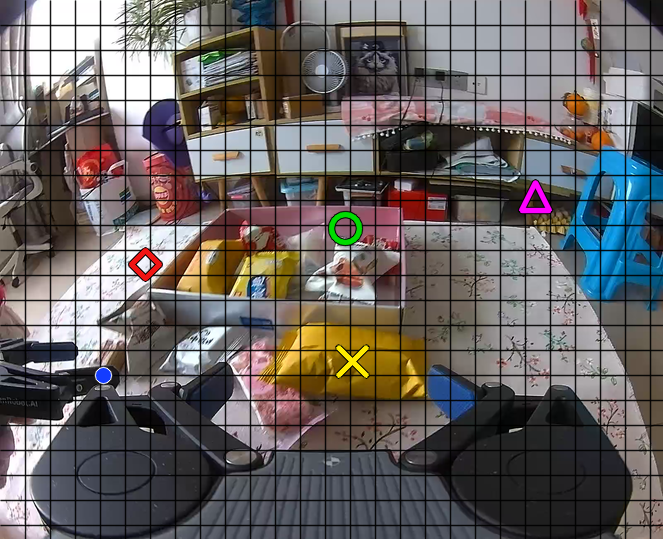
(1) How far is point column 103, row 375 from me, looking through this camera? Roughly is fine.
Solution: Approximately 17 centimeters
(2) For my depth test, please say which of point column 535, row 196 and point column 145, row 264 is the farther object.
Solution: Point column 535, row 196
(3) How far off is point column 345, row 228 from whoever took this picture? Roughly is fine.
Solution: Approximately 41 centimeters
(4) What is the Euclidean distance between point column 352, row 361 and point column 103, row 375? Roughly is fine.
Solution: Approximately 18 centimeters
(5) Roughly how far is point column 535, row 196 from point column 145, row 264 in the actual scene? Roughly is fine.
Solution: Approximately 138 centimeters
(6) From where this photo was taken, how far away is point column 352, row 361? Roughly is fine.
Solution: Approximately 20 centimeters
